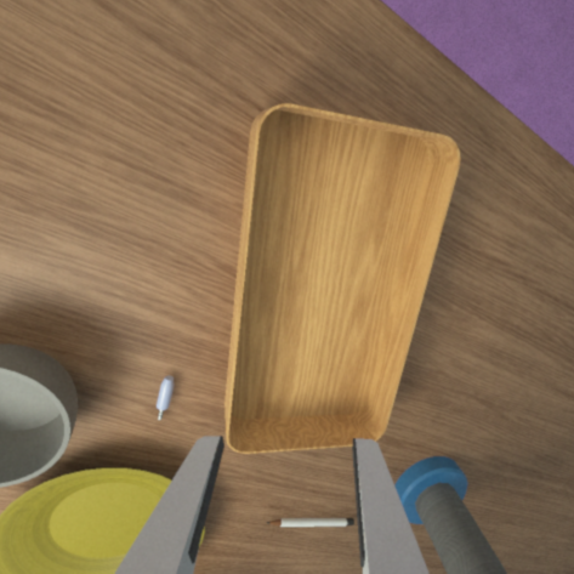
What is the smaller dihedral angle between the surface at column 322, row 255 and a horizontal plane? 0 deg
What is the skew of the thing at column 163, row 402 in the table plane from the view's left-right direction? 73 deg
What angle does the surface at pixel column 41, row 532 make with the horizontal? 25 deg
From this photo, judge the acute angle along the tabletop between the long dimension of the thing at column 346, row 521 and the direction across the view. 17 deg
